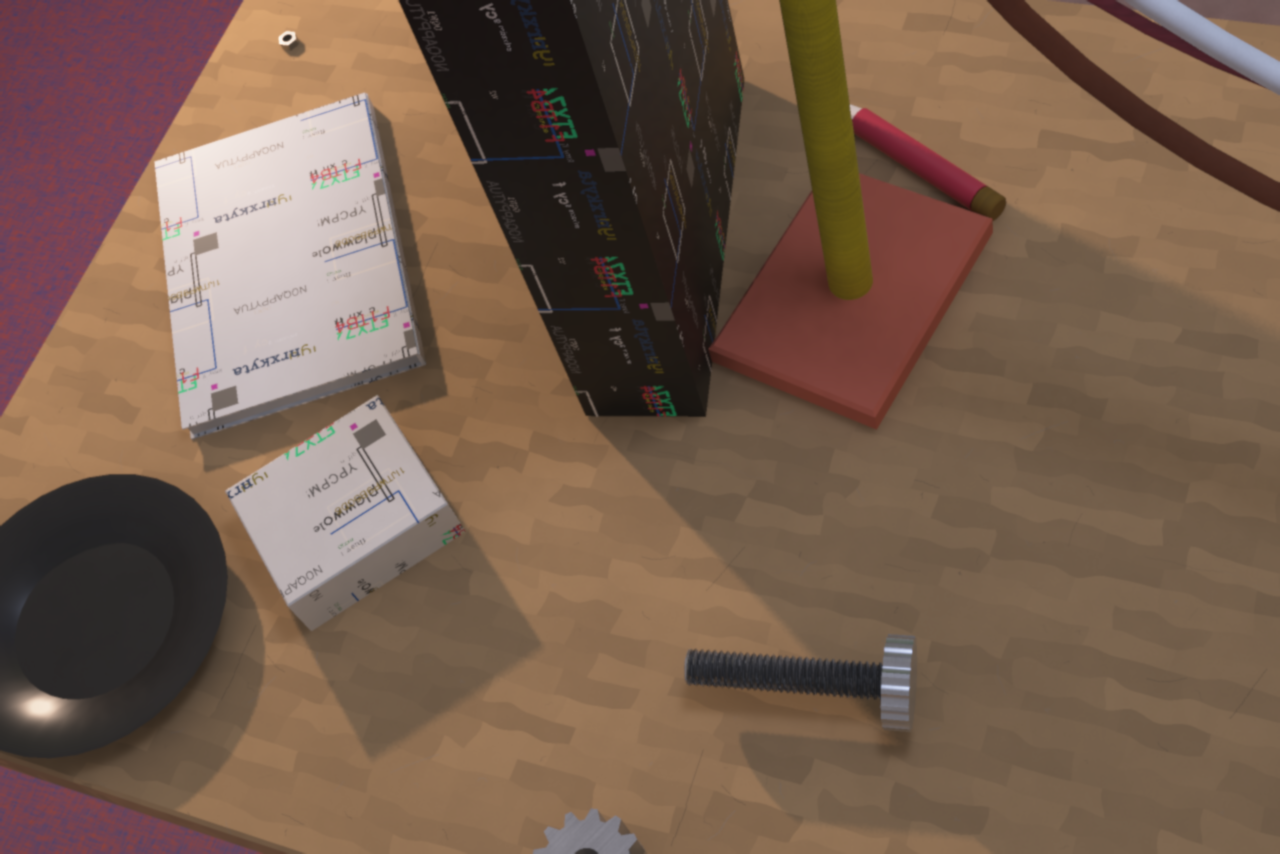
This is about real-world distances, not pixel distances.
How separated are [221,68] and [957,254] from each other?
1.472 feet

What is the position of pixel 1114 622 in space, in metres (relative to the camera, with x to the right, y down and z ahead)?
(0.196, 0.081, 0.672)

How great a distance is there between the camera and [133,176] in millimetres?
1986

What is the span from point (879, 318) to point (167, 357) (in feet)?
1.203

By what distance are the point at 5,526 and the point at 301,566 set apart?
16.8 cm

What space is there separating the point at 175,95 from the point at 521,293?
54.22 inches

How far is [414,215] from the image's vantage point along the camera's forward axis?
0.856 metres

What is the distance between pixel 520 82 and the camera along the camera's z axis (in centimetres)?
56.7

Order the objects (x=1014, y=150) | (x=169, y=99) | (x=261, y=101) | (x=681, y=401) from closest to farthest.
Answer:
(x=681, y=401), (x=1014, y=150), (x=261, y=101), (x=169, y=99)

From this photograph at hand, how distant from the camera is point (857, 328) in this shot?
74.9 cm

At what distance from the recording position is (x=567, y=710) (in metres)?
0.700

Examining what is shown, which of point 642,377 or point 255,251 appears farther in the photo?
point 255,251

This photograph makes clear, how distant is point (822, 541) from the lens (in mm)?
716

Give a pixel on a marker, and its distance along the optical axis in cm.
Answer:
(927, 164), 79.0 cm

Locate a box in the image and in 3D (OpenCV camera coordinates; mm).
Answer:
(343, 513), at (-134, 39, 737)

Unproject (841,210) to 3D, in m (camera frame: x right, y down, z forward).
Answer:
(0.087, -0.093, 0.700)

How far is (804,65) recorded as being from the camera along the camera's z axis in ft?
2.045

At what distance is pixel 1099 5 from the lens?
1.721 feet

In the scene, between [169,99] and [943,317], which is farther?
[169,99]
